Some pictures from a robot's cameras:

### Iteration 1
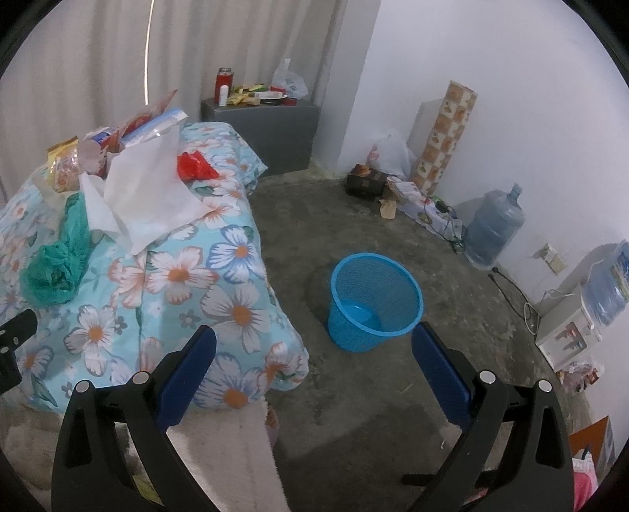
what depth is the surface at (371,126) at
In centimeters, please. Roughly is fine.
121 cm.

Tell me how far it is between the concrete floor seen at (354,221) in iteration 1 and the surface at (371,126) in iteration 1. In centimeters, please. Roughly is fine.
61 cm.

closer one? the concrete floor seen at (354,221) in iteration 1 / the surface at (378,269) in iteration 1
The surface at (378,269) in iteration 1.


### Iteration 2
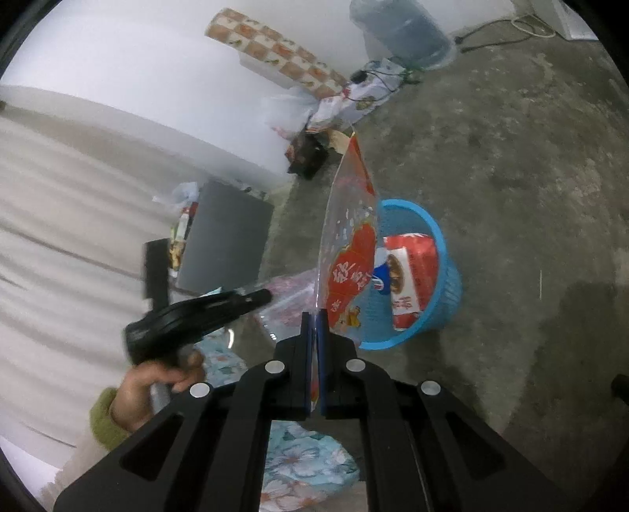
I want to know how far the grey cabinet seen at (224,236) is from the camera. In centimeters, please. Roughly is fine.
112 cm.


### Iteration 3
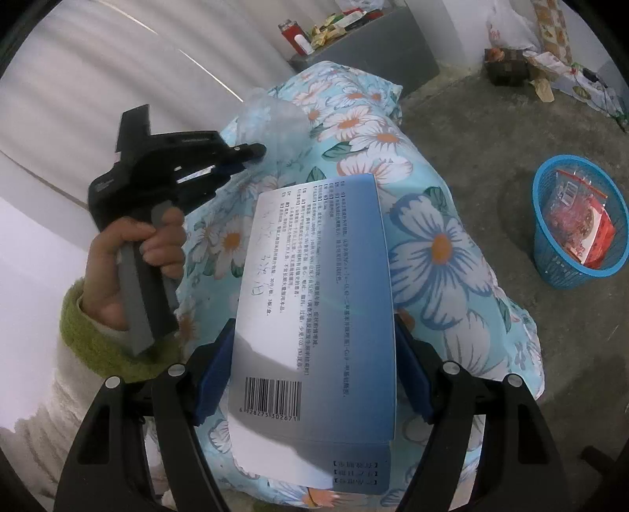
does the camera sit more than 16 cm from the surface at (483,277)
No.

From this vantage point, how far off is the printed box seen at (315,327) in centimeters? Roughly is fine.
9 cm.

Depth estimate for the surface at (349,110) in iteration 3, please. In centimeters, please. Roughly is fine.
21 cm.

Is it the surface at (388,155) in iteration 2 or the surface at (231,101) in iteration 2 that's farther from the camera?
The surface at (231,101) in iteration 2.

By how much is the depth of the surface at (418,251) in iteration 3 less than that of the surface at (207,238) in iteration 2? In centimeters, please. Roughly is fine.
95 cm.

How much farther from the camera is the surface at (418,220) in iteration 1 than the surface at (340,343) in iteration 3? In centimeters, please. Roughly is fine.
113 cm.

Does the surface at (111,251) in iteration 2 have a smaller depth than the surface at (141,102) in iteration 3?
No.

